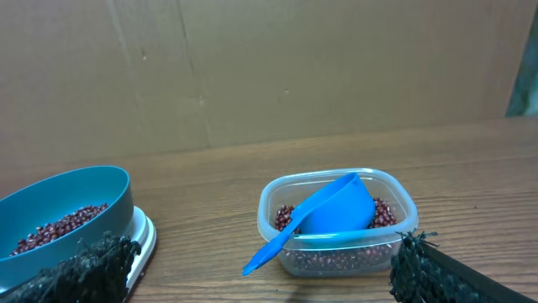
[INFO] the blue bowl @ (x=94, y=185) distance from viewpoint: 38.4 centimetres
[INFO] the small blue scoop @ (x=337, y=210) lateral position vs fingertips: right: 6.6 centimetres
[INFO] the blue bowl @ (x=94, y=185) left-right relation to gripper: left
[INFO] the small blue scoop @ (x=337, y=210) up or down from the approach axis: down
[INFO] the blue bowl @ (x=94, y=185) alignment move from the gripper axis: left: 24.6 centimetres; down: 13.4 centimetres
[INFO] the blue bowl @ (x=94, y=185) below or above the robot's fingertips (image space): above
